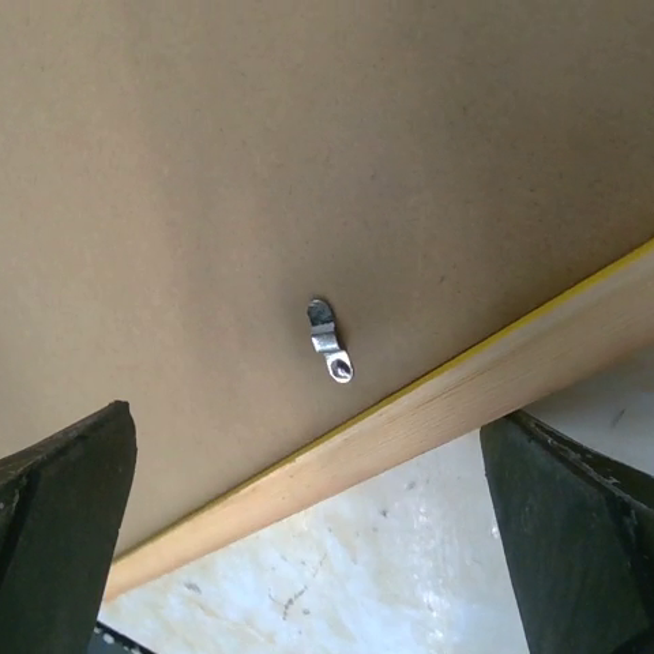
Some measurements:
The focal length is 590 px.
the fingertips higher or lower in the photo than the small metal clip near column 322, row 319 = lower
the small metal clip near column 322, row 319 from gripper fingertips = 27 mm
